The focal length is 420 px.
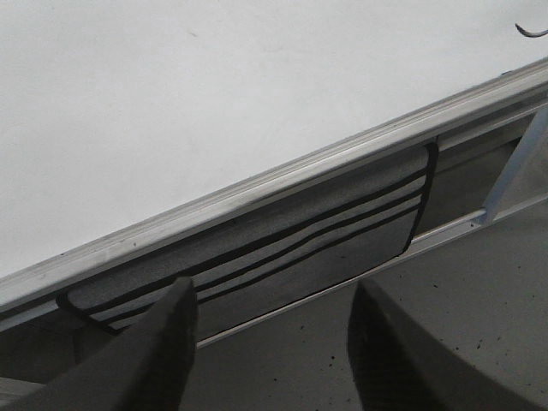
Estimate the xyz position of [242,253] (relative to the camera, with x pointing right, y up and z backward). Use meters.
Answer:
(-0.033, -0.068, -0.441)

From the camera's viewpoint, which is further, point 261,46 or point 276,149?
point 276,149

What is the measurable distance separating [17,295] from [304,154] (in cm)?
22.5

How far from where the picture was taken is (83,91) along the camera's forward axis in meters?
0.257

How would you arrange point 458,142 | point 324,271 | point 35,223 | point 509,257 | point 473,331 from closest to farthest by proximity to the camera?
point 35,223 → point 458,142 → point 324,271 → point 473,331 → point 509,257

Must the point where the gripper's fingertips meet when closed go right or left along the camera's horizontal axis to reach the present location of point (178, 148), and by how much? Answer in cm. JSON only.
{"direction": "left", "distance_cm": 6.4}

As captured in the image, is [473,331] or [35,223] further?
[473,331]

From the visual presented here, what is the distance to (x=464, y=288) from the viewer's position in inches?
41.07

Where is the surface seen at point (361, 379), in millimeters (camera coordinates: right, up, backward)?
(21, -46, -102)

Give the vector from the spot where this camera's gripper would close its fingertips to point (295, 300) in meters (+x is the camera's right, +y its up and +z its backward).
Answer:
(0.033, -0.138, -0.530)

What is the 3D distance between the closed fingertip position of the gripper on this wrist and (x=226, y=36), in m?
0.193

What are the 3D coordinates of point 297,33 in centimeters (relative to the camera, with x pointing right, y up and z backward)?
(1.5, 9.8, -27.0)

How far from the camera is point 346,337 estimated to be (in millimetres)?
1033

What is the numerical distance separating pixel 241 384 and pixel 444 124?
89.7cm

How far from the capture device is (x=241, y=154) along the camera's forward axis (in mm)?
295

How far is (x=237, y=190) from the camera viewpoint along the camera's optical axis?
0.305 metres

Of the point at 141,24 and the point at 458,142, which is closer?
the point at 141,24

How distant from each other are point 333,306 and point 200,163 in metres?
0.869

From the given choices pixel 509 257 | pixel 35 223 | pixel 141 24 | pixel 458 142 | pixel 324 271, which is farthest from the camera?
pixel 509 257

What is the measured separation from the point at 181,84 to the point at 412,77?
0.161 meters

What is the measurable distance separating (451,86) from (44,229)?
0.303m

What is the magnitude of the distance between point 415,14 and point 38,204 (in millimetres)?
278

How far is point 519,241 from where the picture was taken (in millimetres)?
1080

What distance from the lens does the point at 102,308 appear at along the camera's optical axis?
0.432m

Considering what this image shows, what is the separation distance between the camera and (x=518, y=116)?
43.8 cm

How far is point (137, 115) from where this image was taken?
0.269 metres

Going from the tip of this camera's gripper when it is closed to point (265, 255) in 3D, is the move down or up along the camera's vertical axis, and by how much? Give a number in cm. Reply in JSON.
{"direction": "down", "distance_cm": 4.1}
